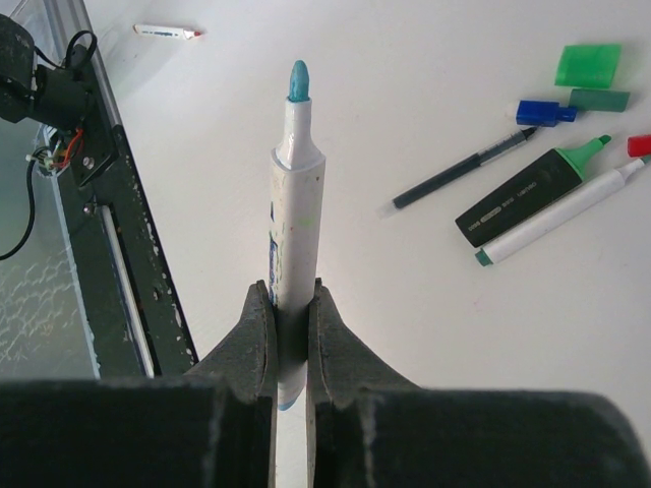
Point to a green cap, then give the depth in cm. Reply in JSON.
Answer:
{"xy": [589, 64], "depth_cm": 27.7}

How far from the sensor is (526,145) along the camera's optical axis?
295mm

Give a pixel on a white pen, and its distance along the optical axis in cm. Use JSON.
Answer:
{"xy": [556, 216], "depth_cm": 27.4}

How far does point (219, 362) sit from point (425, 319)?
24.0 cm

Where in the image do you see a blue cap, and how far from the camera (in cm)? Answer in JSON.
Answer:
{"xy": [544, 112], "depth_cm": 28.4}

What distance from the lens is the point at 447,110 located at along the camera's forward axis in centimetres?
32.4

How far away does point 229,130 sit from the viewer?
41.7cm

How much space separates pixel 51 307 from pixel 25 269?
0.08m

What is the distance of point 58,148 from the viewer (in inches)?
21.07

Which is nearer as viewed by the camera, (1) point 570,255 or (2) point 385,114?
(1) point 570,255

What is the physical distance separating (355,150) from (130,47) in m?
0.35

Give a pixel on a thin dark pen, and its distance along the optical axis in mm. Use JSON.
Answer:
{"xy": [460, 169], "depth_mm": 307}

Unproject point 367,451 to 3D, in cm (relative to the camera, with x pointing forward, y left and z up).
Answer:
(3.2, -0.3, -1.5)

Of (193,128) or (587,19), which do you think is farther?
(193,128)

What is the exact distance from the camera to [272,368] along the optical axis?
3.19 inches

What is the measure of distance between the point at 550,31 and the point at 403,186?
5.52 inches

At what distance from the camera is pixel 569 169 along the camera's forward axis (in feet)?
0.88

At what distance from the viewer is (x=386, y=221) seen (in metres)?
0.33

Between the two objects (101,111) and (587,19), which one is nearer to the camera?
(587,19)

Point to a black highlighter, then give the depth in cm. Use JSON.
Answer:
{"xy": [524, 194], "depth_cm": 27.8}

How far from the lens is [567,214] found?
273 millimetres

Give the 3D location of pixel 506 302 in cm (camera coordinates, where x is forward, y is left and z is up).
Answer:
(28.4, -11.4, -3.7)
